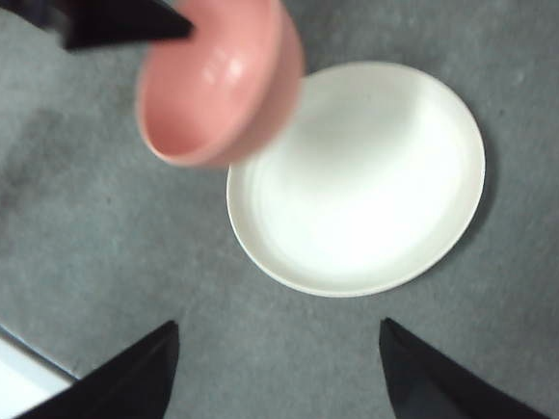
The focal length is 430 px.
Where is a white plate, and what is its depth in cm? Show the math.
Pixel: (363, 193)
Endpoints: (278, 280), (445, 85)
Apparent size = sqrt((445 - 278)**2 + (280 - 85)**2) = 257 px
True size ~ 20.1 cm
Depth = focal length * true size / apparent size = 430 * 20.1 / 257 = 33.6 cm
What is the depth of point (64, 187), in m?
0.47
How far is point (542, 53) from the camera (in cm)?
35.6
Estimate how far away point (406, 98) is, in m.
0.36
